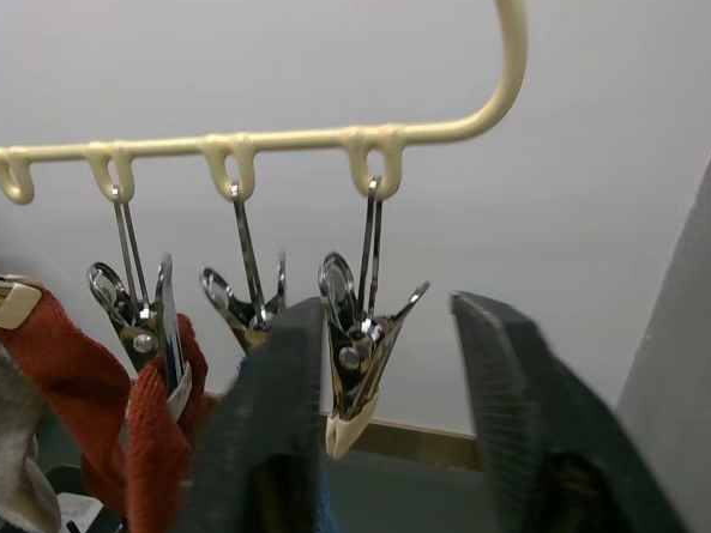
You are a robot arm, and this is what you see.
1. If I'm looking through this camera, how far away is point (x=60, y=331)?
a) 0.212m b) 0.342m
a
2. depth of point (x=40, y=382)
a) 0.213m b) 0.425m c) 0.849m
a
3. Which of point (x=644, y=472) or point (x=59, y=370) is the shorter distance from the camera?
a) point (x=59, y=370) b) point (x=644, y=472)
b
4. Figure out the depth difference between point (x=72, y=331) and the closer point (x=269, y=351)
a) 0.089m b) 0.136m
b
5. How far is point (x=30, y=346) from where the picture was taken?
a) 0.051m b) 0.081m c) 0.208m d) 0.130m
c
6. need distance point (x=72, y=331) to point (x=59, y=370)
0.019m
